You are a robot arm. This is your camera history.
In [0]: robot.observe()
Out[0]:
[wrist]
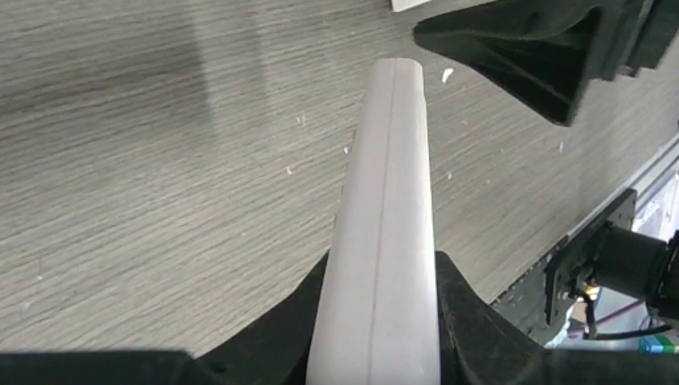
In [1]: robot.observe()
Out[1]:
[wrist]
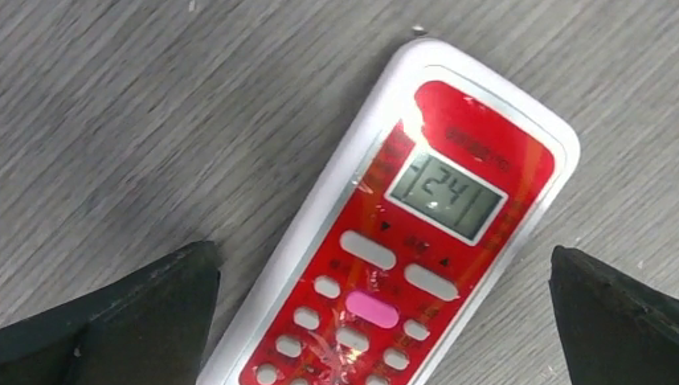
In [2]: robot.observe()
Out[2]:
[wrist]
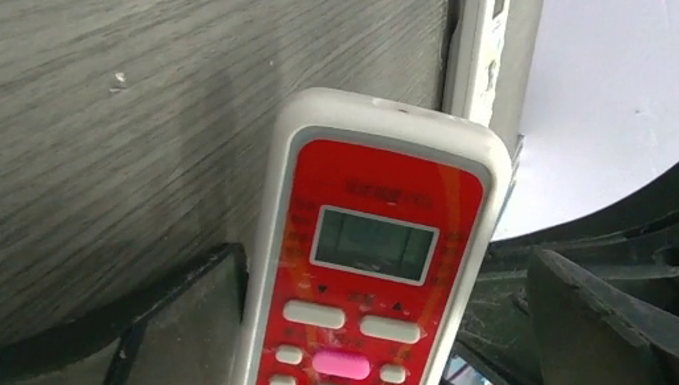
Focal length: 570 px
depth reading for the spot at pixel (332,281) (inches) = 5
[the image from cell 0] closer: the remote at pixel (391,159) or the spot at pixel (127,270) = remote at pixel (391,159)
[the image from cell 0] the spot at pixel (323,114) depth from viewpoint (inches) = 10
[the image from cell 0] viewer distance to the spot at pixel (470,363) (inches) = 3
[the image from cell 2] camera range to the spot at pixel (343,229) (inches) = 5
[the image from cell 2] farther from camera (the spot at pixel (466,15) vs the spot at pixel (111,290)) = spot at pixel (466,15)
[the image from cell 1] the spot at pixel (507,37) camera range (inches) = 6
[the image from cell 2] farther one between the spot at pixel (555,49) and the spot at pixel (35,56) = spot at pixel (555,49)
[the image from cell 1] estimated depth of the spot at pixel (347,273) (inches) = 6
